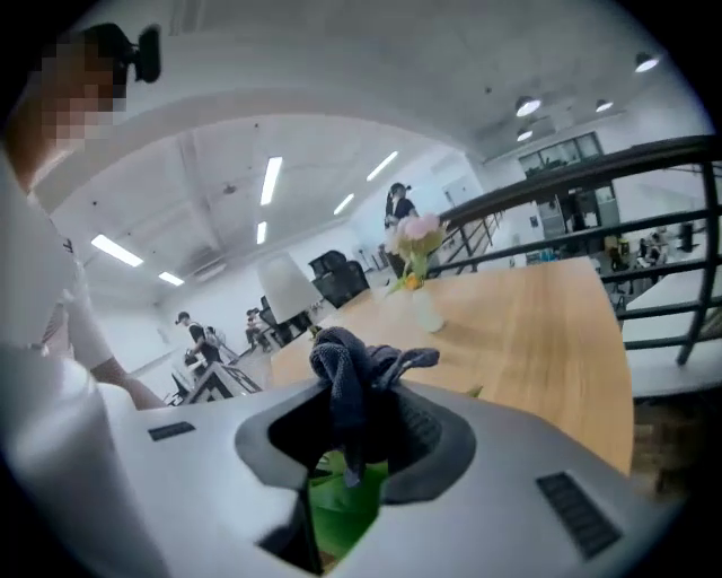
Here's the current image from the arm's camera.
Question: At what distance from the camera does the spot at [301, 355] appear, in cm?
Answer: Maybe 69.2cm.

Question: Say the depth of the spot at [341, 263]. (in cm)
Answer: 129.4cm, roughly.

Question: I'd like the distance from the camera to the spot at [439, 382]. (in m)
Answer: 0.272m from the camera.

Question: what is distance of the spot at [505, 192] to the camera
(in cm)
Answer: I'd say 42.2cm.

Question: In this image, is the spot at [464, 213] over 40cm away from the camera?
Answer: Yes.

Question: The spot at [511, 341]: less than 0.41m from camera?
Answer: Yes.

